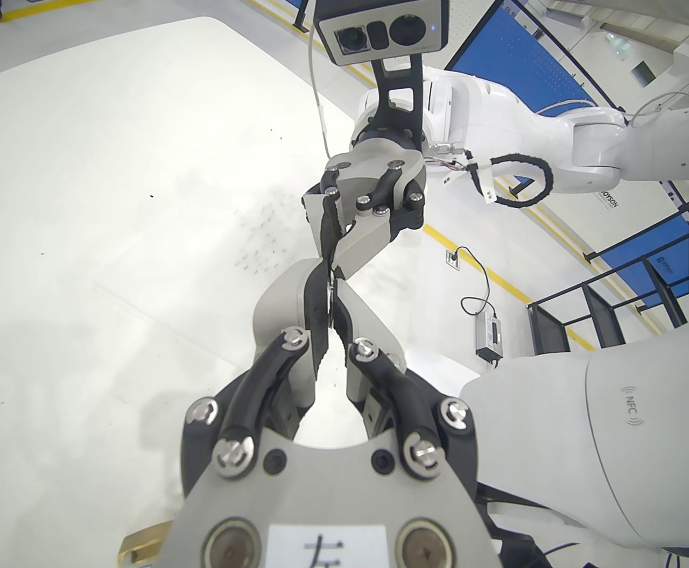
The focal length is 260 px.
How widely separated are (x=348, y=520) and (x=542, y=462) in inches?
13.00

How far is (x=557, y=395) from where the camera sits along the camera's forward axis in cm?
27.0

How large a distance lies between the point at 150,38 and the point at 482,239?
2.464m

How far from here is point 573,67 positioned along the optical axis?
2084 millimetres

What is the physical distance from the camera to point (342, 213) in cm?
19.0

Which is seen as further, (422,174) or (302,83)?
(302,83)

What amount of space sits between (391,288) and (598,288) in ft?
13.303

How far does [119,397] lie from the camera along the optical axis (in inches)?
7.49

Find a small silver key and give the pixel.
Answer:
(329, 292)

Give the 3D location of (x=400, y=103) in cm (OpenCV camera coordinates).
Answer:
(5.5, -15.4, 21.2)

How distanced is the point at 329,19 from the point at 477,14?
322.3 cm

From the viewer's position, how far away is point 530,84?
2.316 m

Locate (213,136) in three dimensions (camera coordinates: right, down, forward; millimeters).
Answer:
(-169, -206, 348)

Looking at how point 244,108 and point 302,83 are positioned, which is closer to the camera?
point 244,108

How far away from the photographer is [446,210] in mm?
2173

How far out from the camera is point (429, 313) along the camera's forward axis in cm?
154.0

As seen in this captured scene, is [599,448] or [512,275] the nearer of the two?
[599,448]

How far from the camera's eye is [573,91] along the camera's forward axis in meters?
2.207
